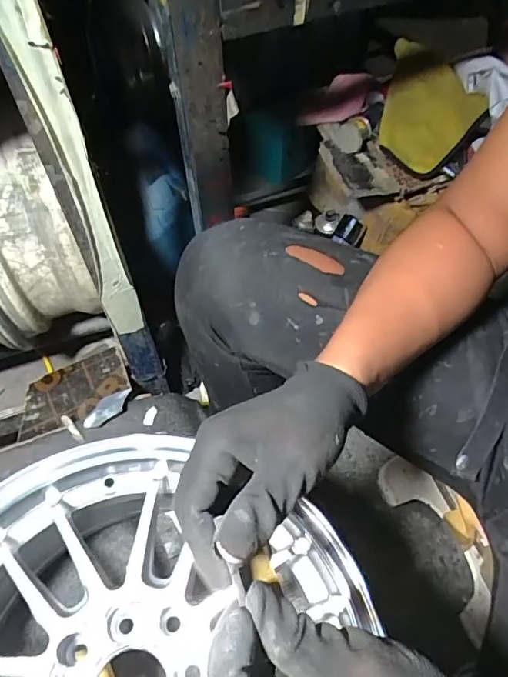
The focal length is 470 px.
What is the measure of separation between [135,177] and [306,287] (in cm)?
66.8

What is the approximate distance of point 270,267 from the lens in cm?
39.2

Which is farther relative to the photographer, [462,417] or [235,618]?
[462,417]

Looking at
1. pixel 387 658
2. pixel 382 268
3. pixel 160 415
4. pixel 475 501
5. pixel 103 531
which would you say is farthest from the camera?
pixel 160 415

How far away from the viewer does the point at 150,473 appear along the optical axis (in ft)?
1.561

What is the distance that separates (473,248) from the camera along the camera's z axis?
376 millimetres

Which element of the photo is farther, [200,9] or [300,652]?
[200,9]

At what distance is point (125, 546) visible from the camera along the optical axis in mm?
592

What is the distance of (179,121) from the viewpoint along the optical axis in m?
0.536

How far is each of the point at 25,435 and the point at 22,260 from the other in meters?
0.259

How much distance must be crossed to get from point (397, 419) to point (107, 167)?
28.42 inches

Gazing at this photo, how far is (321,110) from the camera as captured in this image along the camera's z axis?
32.03 inches

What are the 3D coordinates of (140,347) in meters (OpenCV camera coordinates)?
(-0.173, 0.013, 0.716)

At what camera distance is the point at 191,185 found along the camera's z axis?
0.614m

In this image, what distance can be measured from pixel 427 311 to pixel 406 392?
0.372 feet

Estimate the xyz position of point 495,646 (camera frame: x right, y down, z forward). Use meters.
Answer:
(0.193, 0.247, 0.376)

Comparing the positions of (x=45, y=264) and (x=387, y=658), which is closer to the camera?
(x=387, y=658)

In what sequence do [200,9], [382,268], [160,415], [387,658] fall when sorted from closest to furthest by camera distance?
[387,658]
[382,268]
[200,9]
[160,415]

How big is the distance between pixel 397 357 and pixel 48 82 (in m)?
0.372

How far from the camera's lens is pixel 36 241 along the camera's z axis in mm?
622

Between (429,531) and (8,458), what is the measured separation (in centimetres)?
66.3

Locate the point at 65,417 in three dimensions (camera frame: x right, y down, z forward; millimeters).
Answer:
(-276, 115, 687)

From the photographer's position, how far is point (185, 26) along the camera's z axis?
0.433 m
